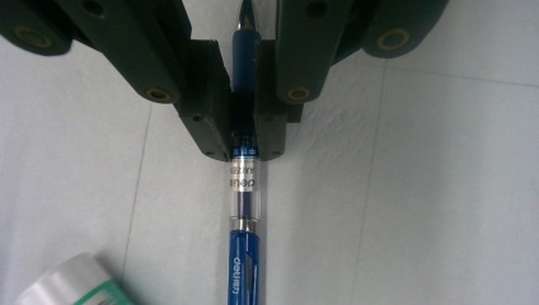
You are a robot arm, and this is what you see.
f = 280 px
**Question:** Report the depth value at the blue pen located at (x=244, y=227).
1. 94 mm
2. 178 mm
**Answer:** 1. 94 mm

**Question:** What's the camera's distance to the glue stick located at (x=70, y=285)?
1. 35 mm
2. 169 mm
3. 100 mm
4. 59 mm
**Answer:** 3. 100 mm

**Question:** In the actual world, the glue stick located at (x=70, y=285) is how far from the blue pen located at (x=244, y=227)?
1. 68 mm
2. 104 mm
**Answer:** 1. 68 mm

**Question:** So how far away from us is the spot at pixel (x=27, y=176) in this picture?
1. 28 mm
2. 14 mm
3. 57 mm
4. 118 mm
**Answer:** 4. 118 mm

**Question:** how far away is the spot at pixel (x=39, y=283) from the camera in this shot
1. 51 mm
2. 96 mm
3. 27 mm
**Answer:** 2. 96 mm

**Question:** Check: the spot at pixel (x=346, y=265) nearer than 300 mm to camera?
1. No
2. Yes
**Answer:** 2. Yes

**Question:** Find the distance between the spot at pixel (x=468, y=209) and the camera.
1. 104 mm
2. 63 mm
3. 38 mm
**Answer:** 1. 104 mm

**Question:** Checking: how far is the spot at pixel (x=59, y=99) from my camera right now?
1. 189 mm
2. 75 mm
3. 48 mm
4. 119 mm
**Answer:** 4. 119 mm

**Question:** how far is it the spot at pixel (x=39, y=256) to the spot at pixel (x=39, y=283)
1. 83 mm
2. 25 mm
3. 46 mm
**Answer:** 2. 25 mm

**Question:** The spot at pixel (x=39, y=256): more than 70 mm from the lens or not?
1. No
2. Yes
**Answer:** 2. Yes

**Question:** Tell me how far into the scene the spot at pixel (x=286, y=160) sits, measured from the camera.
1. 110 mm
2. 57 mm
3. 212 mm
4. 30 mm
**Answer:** 1. 110 mm

